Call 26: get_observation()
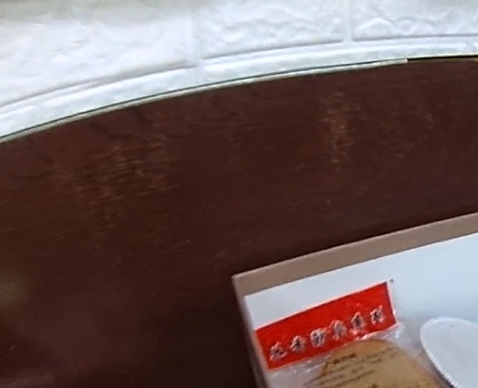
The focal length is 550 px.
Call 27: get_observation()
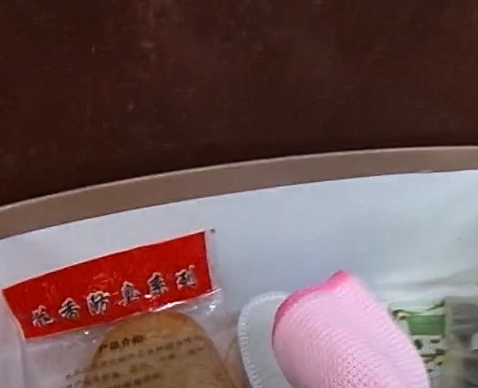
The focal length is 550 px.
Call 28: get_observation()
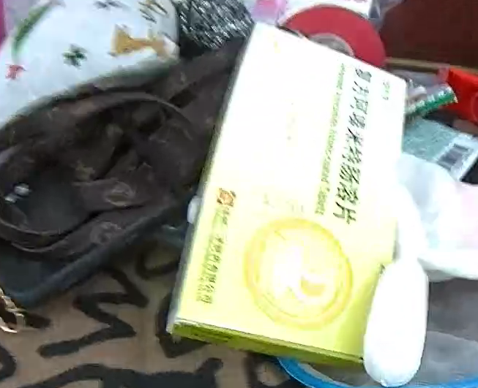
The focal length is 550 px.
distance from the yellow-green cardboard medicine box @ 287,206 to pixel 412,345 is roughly 6 centimetres
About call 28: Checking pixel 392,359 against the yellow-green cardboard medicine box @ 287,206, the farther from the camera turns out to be the yellow-green cardboard medicine box @ 287,206.
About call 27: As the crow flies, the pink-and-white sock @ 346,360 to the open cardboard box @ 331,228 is 14 centimetres.
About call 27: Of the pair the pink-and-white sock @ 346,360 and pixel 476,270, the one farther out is pixel 476,270.
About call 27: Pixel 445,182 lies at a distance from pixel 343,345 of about 16 centimetres.
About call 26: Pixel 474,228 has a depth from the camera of 36 centimetres.
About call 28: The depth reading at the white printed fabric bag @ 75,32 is 22 centimetres.
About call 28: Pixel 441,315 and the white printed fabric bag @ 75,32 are 18 centimetres apart.
